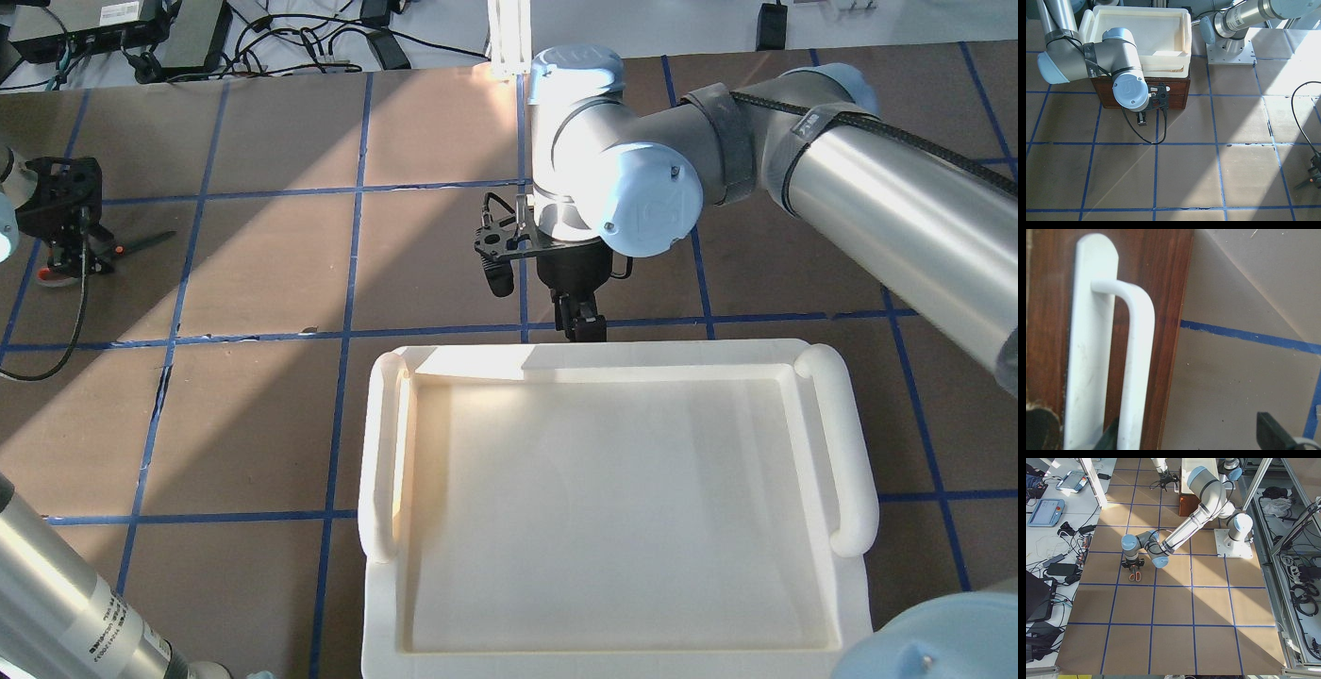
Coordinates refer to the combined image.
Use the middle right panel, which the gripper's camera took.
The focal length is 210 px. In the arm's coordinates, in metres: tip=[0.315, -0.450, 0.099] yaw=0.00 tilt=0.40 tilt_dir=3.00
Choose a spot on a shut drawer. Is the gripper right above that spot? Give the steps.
Shut drawer: at (1164, 298)
Going straight down, the gripper lands at: (1217, 386)
Error right in the image ≈ -0.038 m
Error up in the image ≈ 0.098 m
Image right, in the arm's axes = (cos(yaw), sin(yaw)) = (cos(0.00), sin(0.00)) = (1.000, 0.000)
Image up, in the arm's axes = (-sin(yaw), cos(yaw)) = (0.000, 1.000)
Move = error right * image right + error up * image up = -0.038 * (1.000, 0.000) + 0.098 * (0.000, 1.000) = (-0.038, 0.098) m
New position = tip + move = (0.315, -0.450) + (-0.038, 0.098) = (0.277, -0.352) m
Distance to move = sqrt((-0.038)^2 + 0.098^2) = 0.105 m
Lined up (within 0.02 m)? 0.105 >= 0.02, so no
